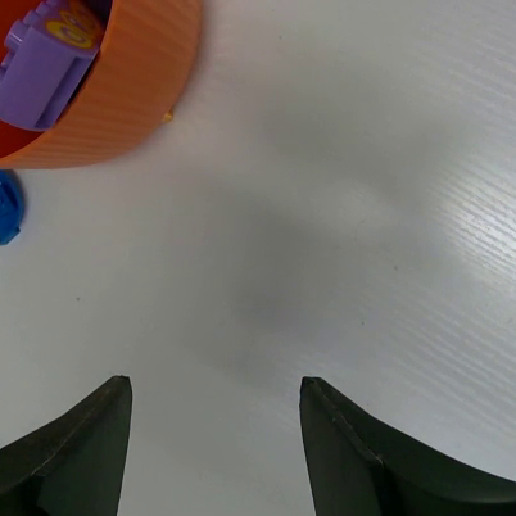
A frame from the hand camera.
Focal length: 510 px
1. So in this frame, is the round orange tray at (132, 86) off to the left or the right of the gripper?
left
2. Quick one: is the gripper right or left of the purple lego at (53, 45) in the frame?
right
